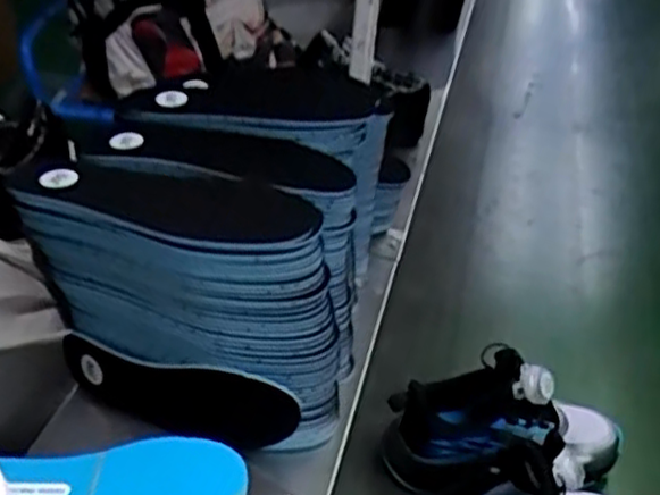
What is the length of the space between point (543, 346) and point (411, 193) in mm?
247

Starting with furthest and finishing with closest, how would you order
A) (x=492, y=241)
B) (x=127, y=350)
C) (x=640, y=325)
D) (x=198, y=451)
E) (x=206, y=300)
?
(x=492, y=241), (x=640, y=325), (x=127, y=350), (x=206, y=300), (x=198, y=451)

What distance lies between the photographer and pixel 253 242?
547 mm

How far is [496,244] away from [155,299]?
20.32 inches

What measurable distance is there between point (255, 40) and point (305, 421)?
871 millimetres

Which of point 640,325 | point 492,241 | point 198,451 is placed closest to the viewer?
point 198,451

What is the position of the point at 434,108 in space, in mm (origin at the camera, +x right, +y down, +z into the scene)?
(156, -207, 1188)

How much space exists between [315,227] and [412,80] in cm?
53.0

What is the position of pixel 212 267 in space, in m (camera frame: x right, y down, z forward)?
(-0.080, 0.014, 0.550)

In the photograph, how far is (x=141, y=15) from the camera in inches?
50.64

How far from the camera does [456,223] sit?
1.01m

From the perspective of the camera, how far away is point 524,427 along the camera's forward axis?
61.1 cm

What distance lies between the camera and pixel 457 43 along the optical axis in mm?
1518

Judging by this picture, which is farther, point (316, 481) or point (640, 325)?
point (640, 325)

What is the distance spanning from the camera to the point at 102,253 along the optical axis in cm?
59.0

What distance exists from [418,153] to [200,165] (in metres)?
0.47

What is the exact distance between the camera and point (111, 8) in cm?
129.3

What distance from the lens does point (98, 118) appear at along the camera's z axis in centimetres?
140.5

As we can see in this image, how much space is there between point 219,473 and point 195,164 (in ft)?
0.82

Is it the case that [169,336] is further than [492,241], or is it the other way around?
[492,241]

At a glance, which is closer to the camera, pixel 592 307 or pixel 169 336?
pixel 169 336

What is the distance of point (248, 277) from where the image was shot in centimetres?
56.1

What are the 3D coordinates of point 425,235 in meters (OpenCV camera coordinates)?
(0.120, -0.015, 1.004)
